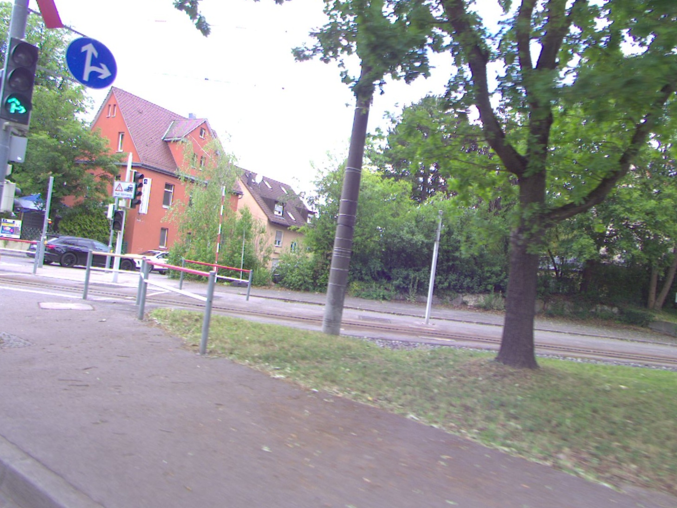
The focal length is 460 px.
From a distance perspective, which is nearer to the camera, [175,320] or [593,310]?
[175,320]

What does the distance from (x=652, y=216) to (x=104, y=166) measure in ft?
102

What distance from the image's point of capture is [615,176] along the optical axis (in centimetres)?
618

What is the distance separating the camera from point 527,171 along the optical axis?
6.16 meters

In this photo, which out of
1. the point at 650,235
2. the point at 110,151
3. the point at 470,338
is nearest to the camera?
the point at 470,338

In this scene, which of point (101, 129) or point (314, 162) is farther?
point (101, 129)

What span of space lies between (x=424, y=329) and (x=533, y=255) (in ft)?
19.5

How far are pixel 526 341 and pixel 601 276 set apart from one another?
65.6 ft

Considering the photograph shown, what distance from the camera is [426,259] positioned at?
910 inches

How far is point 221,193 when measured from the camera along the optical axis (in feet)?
70.1

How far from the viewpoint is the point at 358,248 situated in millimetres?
22075

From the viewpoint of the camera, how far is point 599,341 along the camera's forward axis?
15.5m

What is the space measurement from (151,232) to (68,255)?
45.9 feet

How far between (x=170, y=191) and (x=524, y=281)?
3513 centimetres

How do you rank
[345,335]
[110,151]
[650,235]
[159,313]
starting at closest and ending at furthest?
[159,313], [345,335], [650,235], [110,151]

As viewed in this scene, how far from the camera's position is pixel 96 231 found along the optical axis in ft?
104

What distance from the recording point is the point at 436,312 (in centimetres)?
1907

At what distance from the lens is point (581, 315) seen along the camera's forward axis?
74.5 feet

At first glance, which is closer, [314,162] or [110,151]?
[314,162]

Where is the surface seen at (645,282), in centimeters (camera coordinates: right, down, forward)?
(1663, 149, 2387)

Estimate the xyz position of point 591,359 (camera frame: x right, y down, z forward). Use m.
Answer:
(5.34, 2.14, 9.33)

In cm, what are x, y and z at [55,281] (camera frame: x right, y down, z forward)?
(-779, 76, 1320)

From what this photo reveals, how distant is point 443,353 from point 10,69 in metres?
6.90
